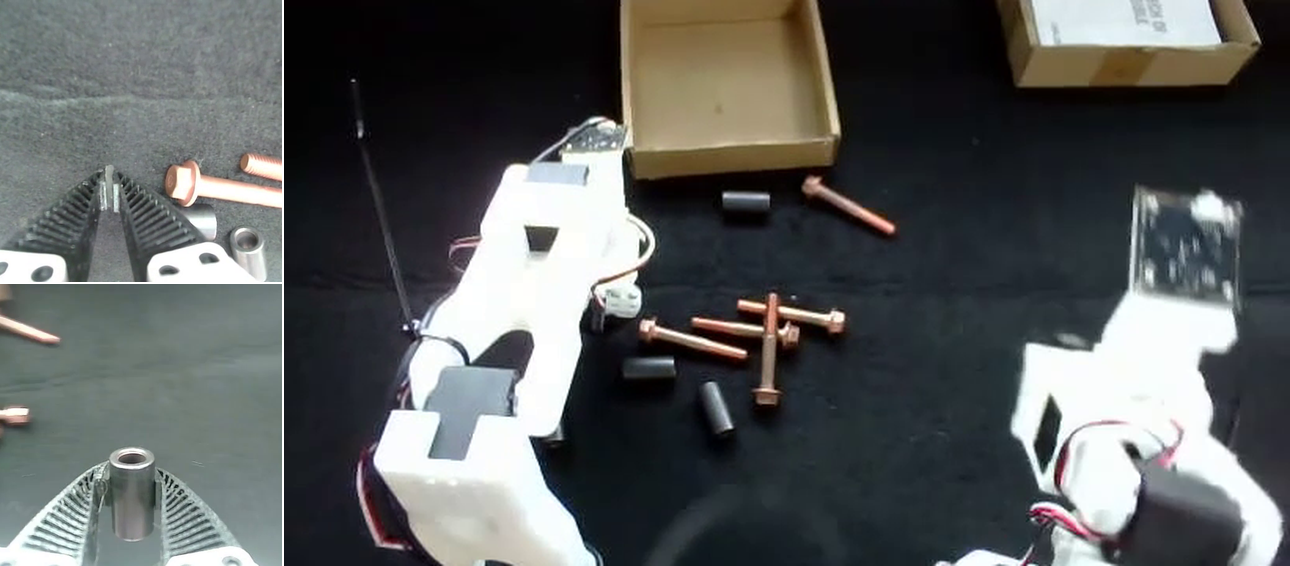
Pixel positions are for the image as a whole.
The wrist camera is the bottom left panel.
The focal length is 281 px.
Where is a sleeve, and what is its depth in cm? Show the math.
Location: (132, 501)
Edges: (111, 494), (155, 493)
Size in the image = √((155 − 111)² + (494 − 493)²) = 44 px
Real size ≈ 1.9 cm
Depth = focal length × real size / size in the image = 281 × 1.9 / 44 = 12.1 cm
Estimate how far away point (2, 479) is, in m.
0.28
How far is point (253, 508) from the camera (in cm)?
27.7
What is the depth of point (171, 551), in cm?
8.3
